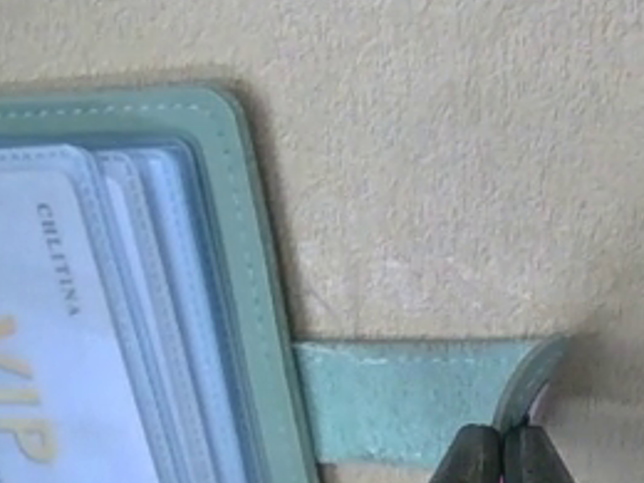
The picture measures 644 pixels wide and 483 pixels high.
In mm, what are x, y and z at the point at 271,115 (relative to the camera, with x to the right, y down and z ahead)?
(-7, -18, 163)

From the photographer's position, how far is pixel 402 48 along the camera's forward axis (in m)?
0.15

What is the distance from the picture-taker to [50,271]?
6.79 inches

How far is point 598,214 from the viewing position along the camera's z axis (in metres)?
0.15

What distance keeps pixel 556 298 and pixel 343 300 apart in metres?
0.03

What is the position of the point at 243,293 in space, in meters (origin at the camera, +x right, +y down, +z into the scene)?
(-0.011, 0.008, 0.170)

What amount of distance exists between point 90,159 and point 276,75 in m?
0.03

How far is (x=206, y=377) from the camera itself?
0.17 m

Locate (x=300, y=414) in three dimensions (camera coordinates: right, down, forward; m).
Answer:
(-0.003, 0.028, 0.176)

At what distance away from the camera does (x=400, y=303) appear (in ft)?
0.54

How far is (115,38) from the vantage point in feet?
0.56

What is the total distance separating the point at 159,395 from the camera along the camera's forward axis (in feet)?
0.57

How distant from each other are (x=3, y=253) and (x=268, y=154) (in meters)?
0.04

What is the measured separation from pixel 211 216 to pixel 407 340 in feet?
0.11

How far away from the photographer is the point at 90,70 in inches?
6.81

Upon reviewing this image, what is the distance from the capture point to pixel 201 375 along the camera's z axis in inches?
6.75
